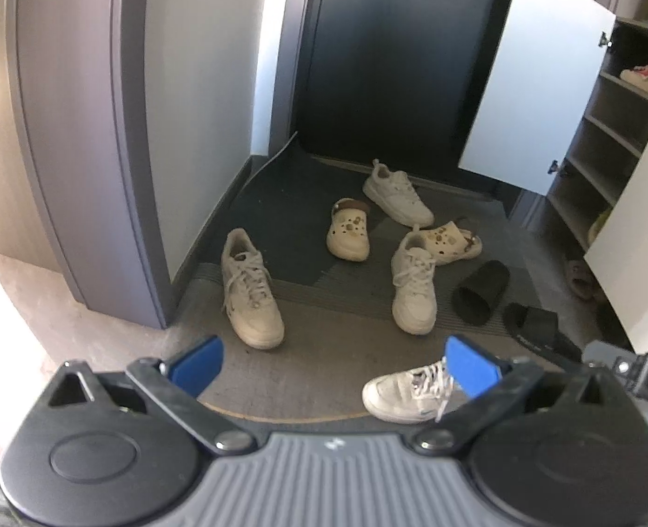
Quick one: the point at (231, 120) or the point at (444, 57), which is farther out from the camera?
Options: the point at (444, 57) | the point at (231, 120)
the point at (444, 57)
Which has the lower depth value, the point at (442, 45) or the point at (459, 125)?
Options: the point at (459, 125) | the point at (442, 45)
the point at (442, 45)
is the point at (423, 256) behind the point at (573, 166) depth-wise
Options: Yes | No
No
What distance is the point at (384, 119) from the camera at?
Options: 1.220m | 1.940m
1.220m
